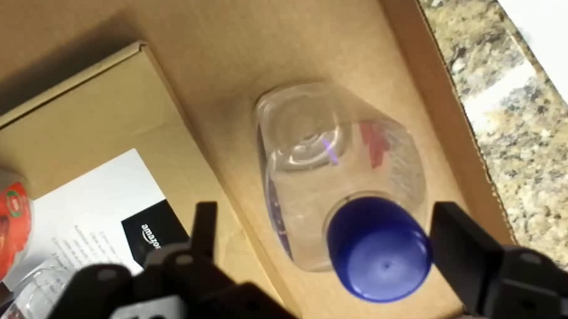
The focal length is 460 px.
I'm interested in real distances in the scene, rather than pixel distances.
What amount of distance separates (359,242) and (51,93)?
22.1cm

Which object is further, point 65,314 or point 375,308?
point 375,308

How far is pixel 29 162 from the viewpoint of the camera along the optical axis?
279 mm

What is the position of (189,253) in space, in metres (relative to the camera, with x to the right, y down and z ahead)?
(-0.025, 0.025, 0.119)

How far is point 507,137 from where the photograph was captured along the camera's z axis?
1.093 feet

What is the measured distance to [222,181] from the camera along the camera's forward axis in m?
0.312

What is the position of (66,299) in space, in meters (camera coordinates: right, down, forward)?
(-0.048, 0.031, 0.097)

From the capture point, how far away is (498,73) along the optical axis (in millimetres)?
321

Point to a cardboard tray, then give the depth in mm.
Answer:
(227,10), 294 mm

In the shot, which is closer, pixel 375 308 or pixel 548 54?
pixel 375 308

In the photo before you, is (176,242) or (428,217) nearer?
(176,242)

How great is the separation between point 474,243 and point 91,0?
0.259 meters

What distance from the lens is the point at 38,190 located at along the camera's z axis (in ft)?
0.932

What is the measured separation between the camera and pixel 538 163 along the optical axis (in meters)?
0.340

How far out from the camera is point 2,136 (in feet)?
0.895

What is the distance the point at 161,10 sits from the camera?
29.0 cm

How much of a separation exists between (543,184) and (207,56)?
25.3 centimetres

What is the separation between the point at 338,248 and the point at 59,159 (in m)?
0.214
